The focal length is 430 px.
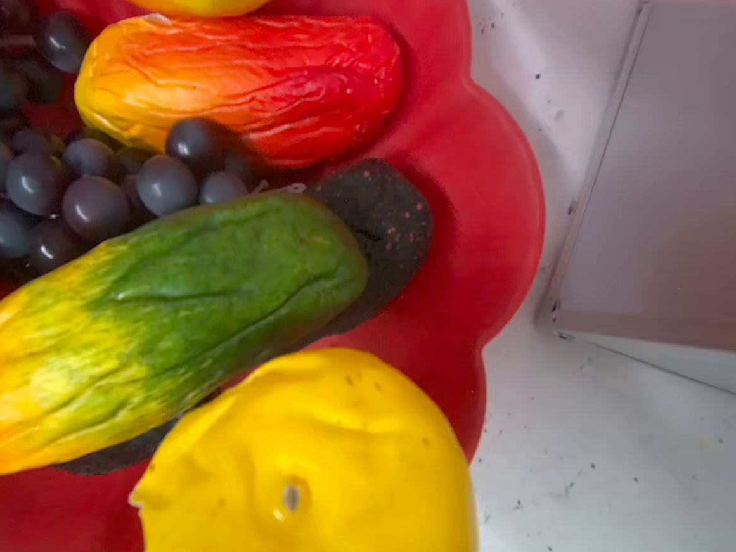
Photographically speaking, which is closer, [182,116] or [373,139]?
[182,116]

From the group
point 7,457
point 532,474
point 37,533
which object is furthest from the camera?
point 532,474

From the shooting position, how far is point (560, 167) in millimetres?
211

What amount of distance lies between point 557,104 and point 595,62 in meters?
0.02

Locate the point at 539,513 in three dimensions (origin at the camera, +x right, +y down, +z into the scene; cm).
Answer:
(8.3, 10.9, 20.8)

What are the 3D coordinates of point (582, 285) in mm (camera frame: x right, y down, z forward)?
(86, 5, 184)

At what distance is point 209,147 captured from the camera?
0.14 meters

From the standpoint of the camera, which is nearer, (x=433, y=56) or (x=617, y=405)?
(x=433, y=56)

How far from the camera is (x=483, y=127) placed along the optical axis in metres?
0.16

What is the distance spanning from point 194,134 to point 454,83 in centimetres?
9.0

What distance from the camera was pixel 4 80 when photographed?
0.14m

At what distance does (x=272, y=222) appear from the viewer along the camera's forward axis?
116 mm

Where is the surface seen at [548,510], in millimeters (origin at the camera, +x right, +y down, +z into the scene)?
(87, 107, 209)

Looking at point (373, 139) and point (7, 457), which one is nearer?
point (7, 457)

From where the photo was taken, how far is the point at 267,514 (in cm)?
7.0

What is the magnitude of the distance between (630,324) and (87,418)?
6.60 inches

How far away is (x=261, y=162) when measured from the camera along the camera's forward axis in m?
0.16

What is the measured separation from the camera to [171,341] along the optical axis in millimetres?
101

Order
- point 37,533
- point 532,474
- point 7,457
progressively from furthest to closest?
point 532,474 → point 37,533 → point 7,457

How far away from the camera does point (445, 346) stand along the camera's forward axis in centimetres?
16.7

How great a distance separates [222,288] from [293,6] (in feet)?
0.36

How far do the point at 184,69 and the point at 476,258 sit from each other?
0.12 m

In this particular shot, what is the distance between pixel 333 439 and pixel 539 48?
0.649 feet
